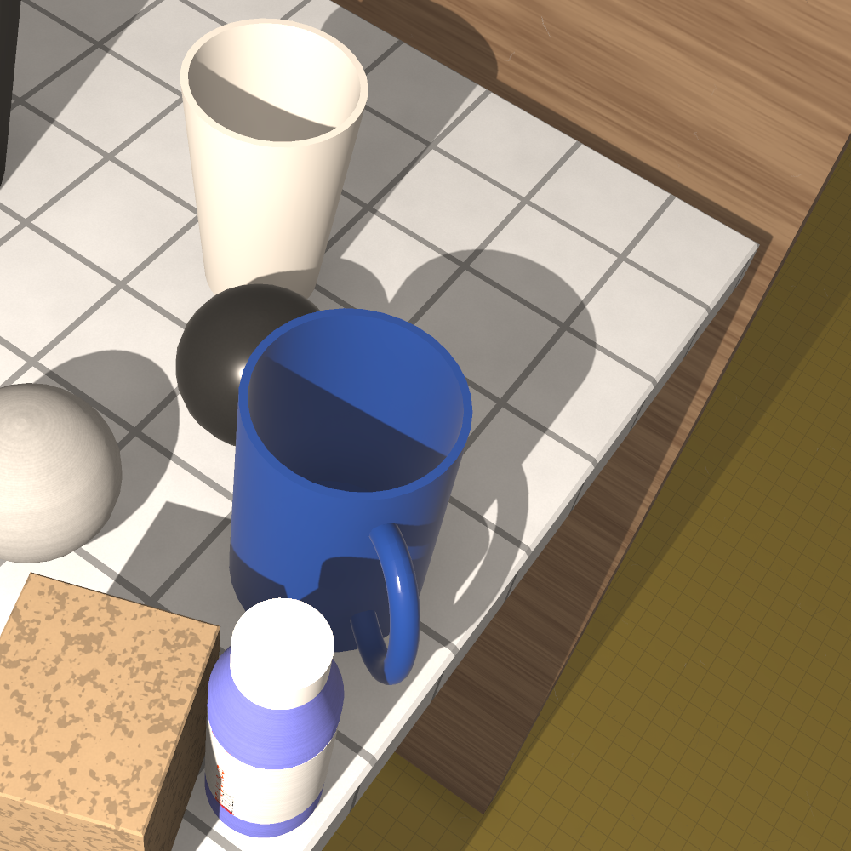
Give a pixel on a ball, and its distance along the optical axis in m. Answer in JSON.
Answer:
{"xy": [53, 472], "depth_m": 0.480}

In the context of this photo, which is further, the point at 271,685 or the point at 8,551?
the point at 8,551

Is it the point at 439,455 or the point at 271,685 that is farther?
the point at 439,455

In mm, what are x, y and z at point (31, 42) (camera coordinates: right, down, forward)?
(-197, -191, 686)

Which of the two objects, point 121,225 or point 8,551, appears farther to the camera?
point 121,225

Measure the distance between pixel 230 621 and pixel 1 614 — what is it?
3.33 inches

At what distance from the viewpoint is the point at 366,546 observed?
17.98 inches

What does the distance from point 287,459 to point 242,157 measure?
0.117 meters

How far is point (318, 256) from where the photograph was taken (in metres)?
0.593

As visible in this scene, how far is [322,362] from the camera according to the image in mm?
492

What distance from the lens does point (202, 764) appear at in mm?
491

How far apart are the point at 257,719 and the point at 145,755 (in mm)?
34

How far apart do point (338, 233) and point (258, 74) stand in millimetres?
98

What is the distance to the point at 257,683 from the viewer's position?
0.392m

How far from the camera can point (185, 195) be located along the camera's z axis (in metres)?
0.643

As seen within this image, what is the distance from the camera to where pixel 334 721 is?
1.388 ft

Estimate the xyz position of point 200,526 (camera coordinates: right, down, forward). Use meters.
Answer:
(-0.089, 0.040, 0.545)

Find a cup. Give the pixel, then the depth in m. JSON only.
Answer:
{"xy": [265, 182], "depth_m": 0.529}

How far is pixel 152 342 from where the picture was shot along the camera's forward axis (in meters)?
0.592
